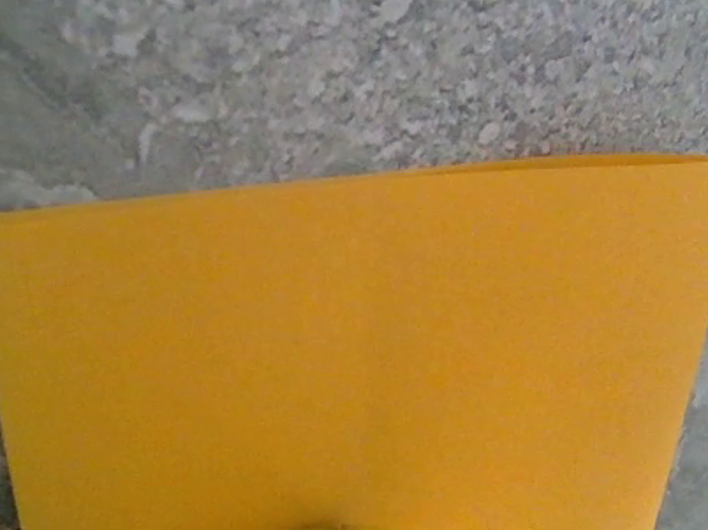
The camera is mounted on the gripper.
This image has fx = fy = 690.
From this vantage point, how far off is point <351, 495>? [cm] roughly 8.7 cm
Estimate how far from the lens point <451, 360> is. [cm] roughly 8.9 cm
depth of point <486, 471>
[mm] roughly 100 mm
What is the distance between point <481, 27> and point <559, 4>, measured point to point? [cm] roughly 1.3 cm
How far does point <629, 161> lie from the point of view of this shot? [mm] roughly 100 mm
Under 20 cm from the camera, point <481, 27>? yes
